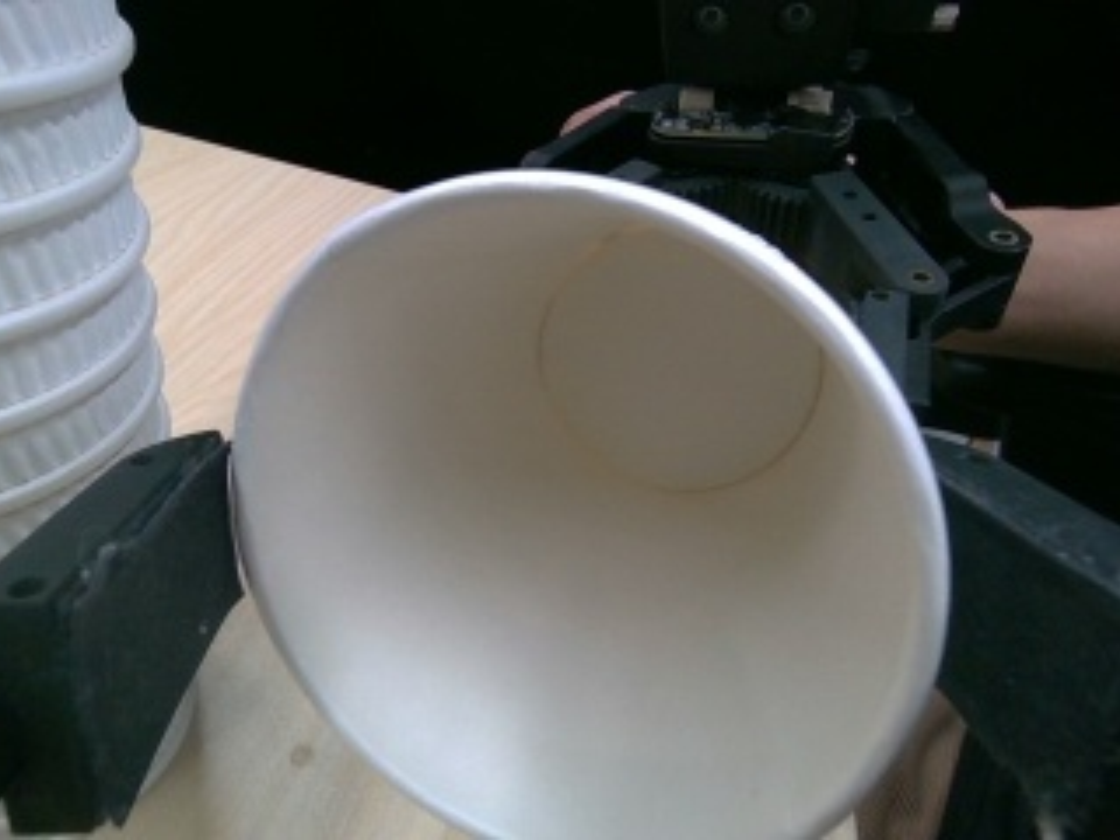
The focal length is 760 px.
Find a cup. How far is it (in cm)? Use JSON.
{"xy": [568, 526], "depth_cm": 12.0}
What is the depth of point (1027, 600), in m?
0.067
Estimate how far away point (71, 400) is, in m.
0.119
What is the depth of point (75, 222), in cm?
11.0
